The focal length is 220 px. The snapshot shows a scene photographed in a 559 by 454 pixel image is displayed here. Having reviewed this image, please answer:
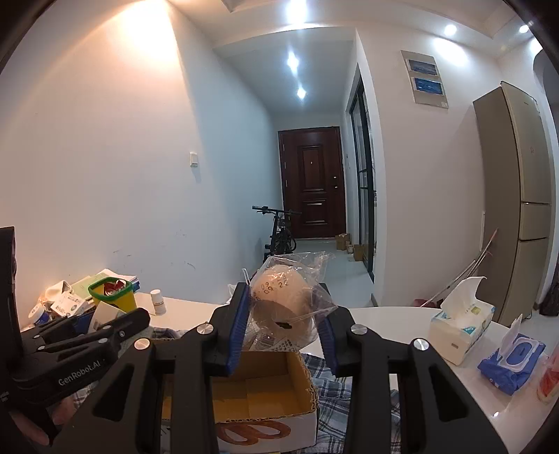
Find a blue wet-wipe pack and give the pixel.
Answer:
(512, 360)

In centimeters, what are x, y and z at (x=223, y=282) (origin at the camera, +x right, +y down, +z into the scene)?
(-44.7, 39.2, 166.5)

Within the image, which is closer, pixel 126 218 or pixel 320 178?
pixel 126 218

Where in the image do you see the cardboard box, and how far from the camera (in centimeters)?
[265, 387], 24.4 centimeters

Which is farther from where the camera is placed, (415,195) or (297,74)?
(297,74)

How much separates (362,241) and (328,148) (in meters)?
1.99

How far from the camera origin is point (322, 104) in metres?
3.11

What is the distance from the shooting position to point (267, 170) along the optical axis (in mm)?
3117

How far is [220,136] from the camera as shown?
1.66 m

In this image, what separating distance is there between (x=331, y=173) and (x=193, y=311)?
3828 millimetres

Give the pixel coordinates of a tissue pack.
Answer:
(460, 320)

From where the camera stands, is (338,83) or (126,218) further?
(338,83)

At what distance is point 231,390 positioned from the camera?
240 millimetres

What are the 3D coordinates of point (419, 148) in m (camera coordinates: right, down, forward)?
(0.990, -0.597, 1.182)

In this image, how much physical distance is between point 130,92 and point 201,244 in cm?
106.1

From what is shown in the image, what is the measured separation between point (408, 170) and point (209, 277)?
62.84 inches

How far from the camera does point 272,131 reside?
3.47m

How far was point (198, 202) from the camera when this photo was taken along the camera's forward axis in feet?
4.50

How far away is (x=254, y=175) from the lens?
2.55 m

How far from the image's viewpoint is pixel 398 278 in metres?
1.40
